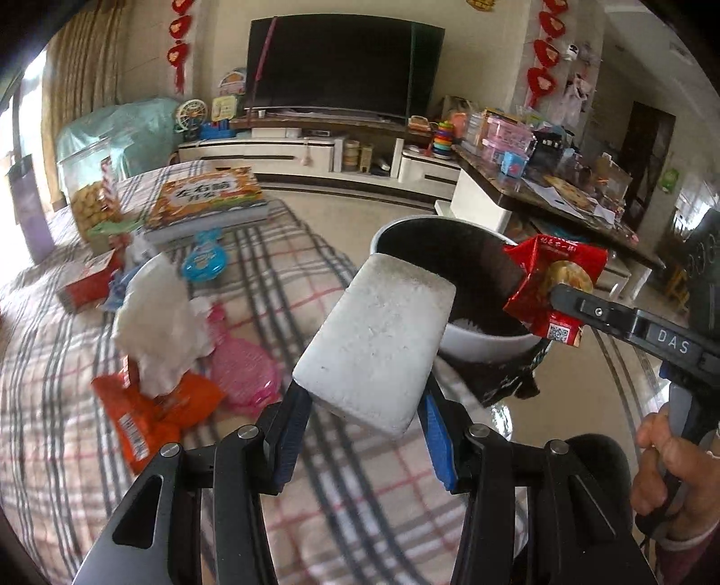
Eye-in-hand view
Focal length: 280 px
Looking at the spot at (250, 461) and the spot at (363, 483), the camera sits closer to the spot at (250, 461).
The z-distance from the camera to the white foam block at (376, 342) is 11.0 cm.
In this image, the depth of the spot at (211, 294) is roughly 20.8 cm.
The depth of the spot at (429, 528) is 11.6 cm.
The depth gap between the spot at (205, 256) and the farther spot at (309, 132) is 116.8 cm.
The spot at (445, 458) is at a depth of 7.2 cm.
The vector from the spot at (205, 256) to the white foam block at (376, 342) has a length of 19.4 cm.
